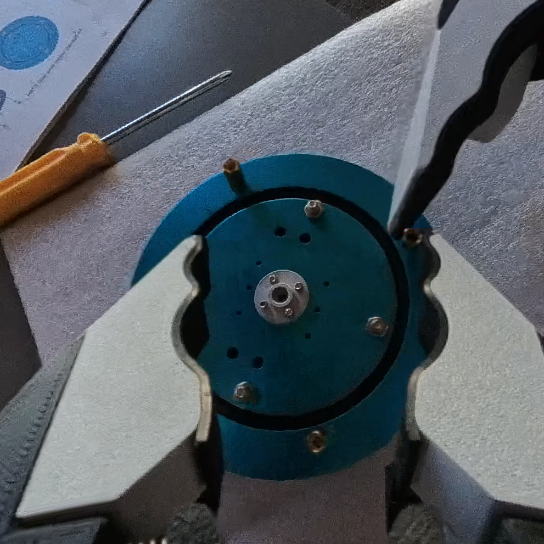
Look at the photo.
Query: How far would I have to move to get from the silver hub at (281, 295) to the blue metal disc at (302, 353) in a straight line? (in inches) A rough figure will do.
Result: 1
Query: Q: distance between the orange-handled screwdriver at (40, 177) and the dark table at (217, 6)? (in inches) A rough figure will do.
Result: 5
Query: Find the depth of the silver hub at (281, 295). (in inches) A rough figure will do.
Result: 6
